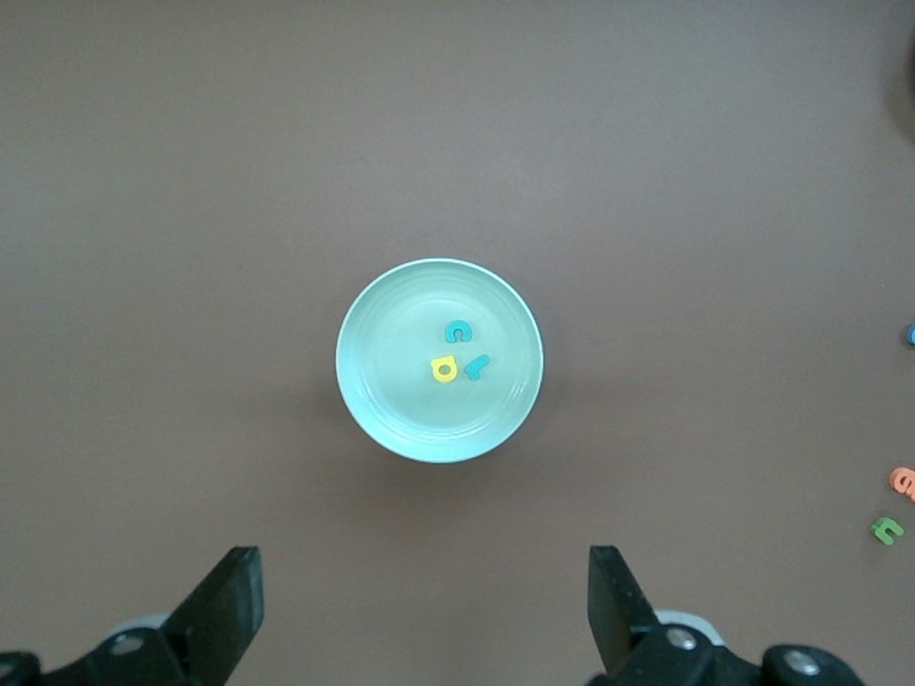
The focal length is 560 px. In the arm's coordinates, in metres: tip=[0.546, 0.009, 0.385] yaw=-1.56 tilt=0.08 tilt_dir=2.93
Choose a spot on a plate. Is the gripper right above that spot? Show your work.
Plate: pixel (439, 349)
Going straight down, the gripper lands at: (458, 345)
Error right in the picture ≈ -0.019 m
Error up in the picture ≈ -0.003 m
Picture right, in the arm's axes = (cos(yaw), sin(yaw)) = (cos(-1.56), sin(-1.56)) = (0.011, -1.000)
Picture up, in the arm's axes = (-sin(yaw), cos(yaw)) = (1.000, 0.011)
Move = error right × picture right + error up × picture up = -0.019 × (0.011, -1.000) + (-0.003) × (1.000, 0.011) = (-0.003, 0.019) m
Goal = tip + move = (0.546, 0.009) + (-0.003, 0.019) = (0.543, 0.028) m
Length of the move = √((-0.003)² + 0.019²) = 0.019 m
Lined up (within 0.02 m)? 0.019 < 0.02, so yes
